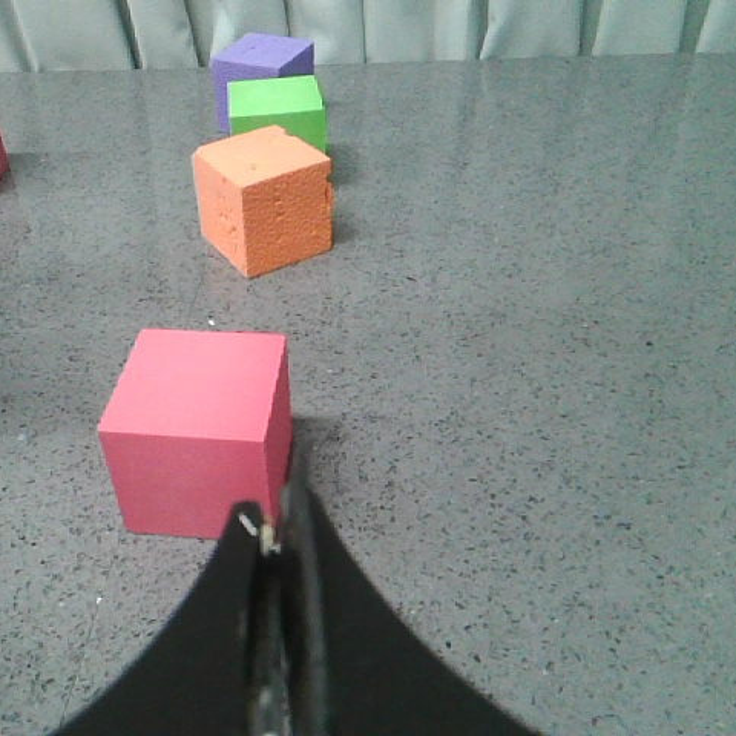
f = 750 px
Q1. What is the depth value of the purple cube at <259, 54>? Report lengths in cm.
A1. The purple cube at <259, 54> sits about 57.5 centimetres away.

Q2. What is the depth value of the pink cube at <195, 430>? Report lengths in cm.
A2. The pink cube at <195, 430> sits about 27.0 centimetres away.

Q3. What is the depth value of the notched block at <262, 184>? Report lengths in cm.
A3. The notched block at <262, 184> sits about 41.4 centimetres away.

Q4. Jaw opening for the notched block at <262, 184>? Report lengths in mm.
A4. Roughly 83 millimetres.

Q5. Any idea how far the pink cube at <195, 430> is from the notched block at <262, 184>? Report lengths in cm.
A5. It comes to 18.9 centimetres.

